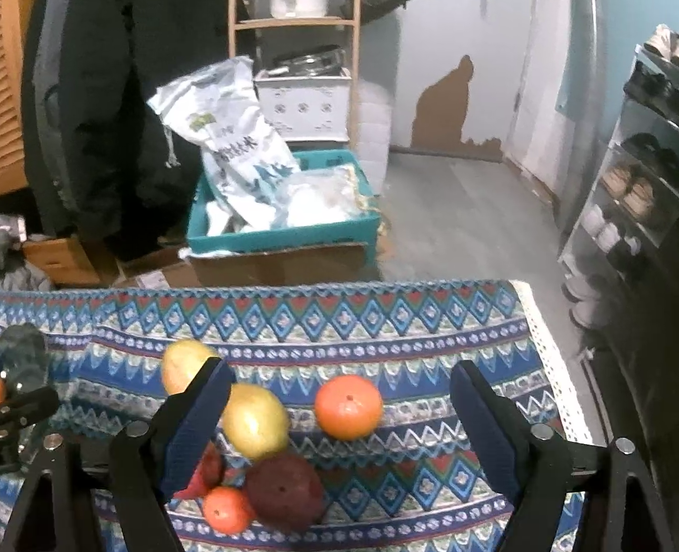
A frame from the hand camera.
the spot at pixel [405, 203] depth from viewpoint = 128.8 cm.
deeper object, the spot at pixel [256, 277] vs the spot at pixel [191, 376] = The spot at pixel [256, 277].
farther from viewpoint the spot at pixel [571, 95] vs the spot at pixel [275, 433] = The spot at pixel [571, 95].
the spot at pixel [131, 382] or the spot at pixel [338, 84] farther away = The spot at pixel [338, 84].
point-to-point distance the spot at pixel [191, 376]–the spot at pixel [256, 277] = 34.5 cm.
